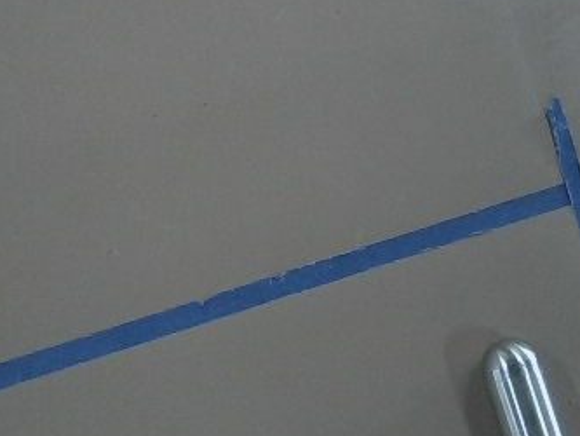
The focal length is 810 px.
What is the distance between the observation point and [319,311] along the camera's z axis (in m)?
0.34

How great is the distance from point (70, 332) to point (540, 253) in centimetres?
19.5

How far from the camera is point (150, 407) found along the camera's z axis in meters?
0.33

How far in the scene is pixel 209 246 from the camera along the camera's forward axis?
0.34 metres

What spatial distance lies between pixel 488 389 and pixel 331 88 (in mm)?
140

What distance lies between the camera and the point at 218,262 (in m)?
0.34

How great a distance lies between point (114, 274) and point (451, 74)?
164 mm

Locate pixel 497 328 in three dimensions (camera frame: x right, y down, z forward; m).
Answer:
(0.087, 0.046, 0.339)

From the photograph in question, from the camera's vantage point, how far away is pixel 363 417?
0.34m

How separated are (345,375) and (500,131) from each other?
0.12 m

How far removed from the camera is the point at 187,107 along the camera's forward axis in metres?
0.34

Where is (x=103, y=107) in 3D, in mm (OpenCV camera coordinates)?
(-76, -46, 338)

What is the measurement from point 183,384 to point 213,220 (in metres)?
0.07

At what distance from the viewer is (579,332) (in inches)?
13.39

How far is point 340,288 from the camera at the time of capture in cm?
33.8

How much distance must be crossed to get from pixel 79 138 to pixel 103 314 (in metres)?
0.07

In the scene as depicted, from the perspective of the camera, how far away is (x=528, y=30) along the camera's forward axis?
0.35 meters

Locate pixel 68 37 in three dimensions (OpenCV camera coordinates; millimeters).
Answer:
(-91, -75, 338)
